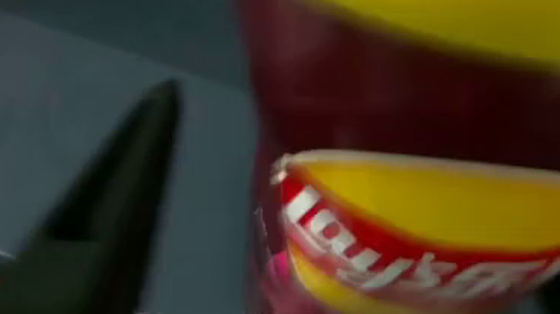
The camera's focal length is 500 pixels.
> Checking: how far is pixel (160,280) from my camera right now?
224 millimeters
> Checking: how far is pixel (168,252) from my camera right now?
231 millimeters
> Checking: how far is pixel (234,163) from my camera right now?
260 millimeters
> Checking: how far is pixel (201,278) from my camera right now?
225 millimeters
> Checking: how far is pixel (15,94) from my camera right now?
283 millimeters
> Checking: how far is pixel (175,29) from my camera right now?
317 millimeters
